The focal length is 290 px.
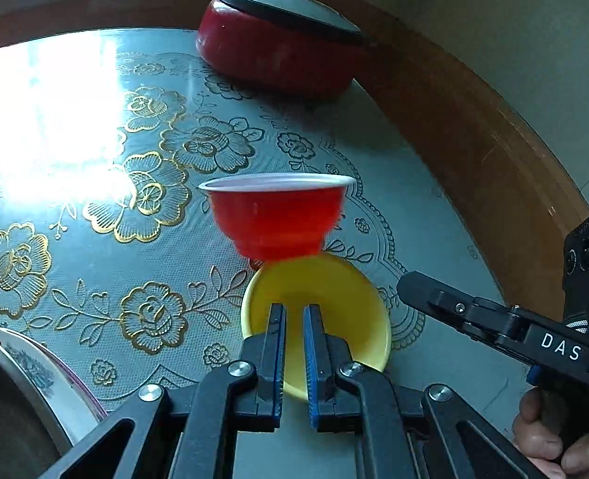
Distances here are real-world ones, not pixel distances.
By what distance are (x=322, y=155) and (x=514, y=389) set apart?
452mm

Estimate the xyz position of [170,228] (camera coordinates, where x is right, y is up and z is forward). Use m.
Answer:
(-0.112, 0.009, 0.245)

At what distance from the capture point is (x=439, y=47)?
100.7 centimetres

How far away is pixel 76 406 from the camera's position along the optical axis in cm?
11.4

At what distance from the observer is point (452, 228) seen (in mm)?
423

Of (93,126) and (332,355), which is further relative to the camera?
(93,126)

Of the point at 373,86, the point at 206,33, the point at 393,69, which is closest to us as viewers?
the point at 206,33

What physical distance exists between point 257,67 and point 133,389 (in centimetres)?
45.7

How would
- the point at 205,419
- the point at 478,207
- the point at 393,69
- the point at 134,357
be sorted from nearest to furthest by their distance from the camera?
the point at 205,419, the point at 134,357, the point at 478,207, the point at 393,69

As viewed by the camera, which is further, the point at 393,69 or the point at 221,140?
the point at 393,69

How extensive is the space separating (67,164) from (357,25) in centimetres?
154.4

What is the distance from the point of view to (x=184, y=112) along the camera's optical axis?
1.126 feet

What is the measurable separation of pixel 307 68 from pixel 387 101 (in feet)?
3.890

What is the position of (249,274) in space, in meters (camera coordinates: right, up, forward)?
(-0.040, -0.030, 0.249)

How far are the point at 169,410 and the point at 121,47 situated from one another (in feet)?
2.051

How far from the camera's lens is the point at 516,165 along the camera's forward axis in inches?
33.19

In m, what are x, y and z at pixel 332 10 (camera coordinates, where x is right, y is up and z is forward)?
(0.072, 0.429, 0.410)

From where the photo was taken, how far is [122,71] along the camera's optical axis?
0.355 meters

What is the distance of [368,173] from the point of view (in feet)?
1.350

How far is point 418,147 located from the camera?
4.163 ft

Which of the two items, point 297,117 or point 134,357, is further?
point 297,117

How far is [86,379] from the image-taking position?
14.9 centimetres

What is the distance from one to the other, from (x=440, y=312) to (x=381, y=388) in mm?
87
